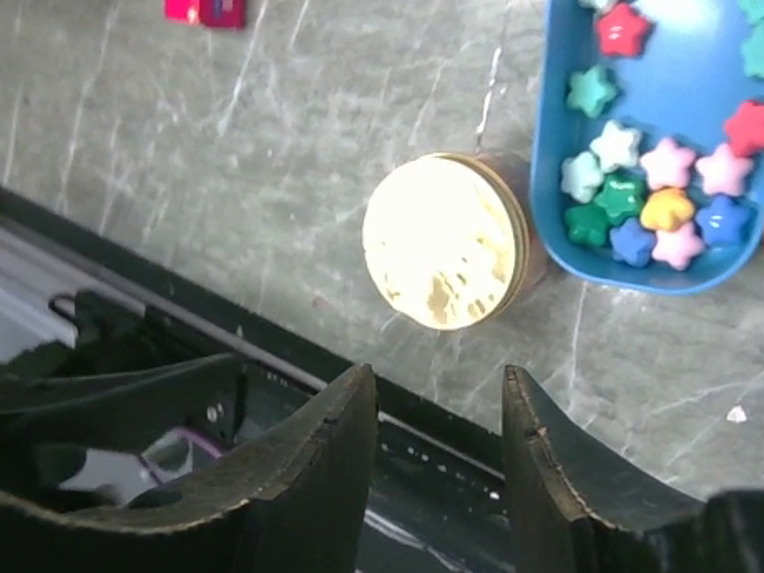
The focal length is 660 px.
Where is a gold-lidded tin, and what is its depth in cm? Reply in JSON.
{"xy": [452, 246], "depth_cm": 30.4}
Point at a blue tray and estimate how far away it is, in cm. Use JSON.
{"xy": [685, 85], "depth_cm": 29.3}
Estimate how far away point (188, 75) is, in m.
0.453
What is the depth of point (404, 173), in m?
0.306
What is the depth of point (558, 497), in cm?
7.9
